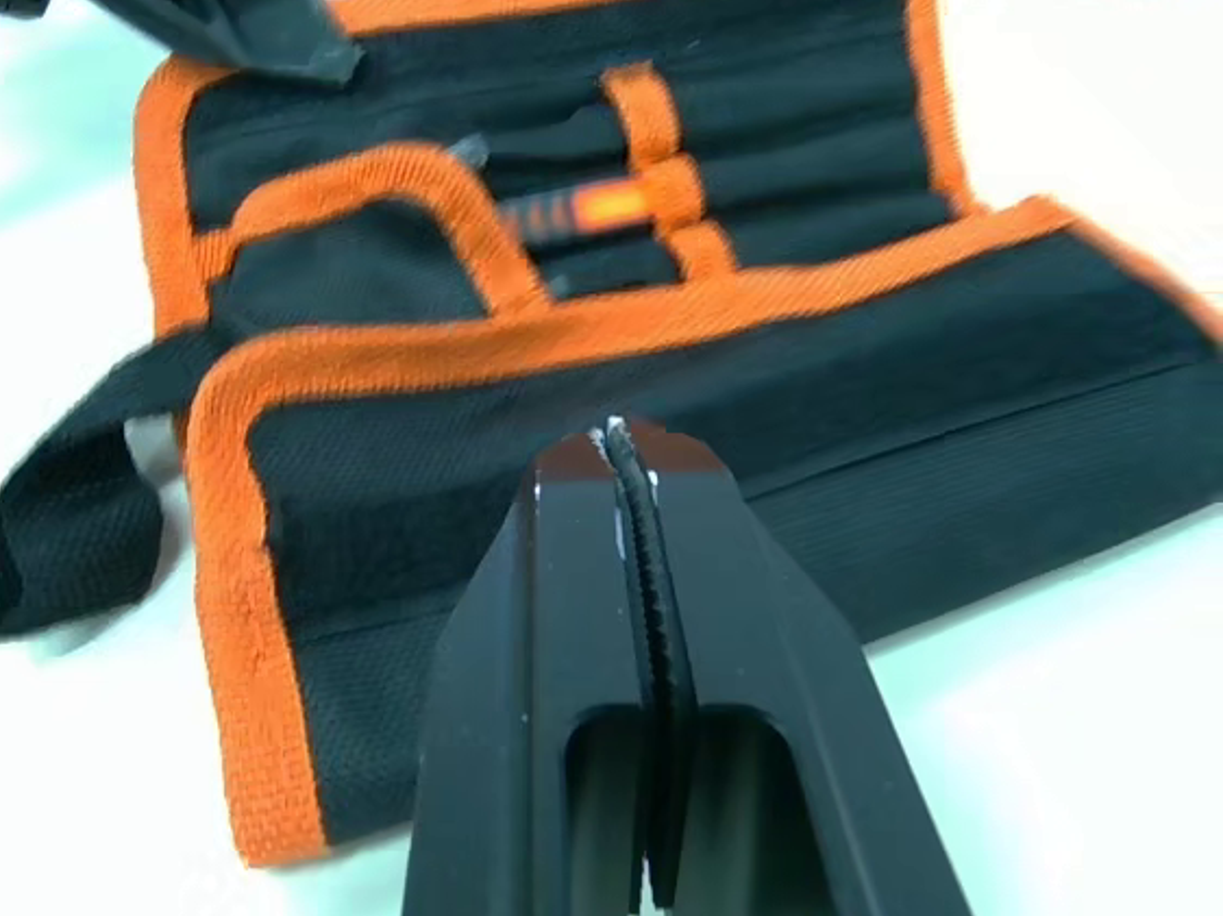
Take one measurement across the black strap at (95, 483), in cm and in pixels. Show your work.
True span ≈ 2.0 cm
Edge pixels: (22, 461), (157, 502)
Span in pixels = √((157 − 22)² + (502 − 461)²) = 141 px
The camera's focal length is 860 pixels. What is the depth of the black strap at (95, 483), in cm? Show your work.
Distance from the camera = focal length × true span ÷ span in pixels = 860 × 2.0 ÷ 141 = 12.2 cm
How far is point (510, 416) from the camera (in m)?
0.13
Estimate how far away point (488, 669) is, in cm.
6.2
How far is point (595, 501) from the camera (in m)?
0.08
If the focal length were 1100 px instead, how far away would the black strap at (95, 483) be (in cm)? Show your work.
Distance from the camera = focal length × true span ÷ span in pixels = 1100 × 2.0 ÷ 141 = 15.6 cm
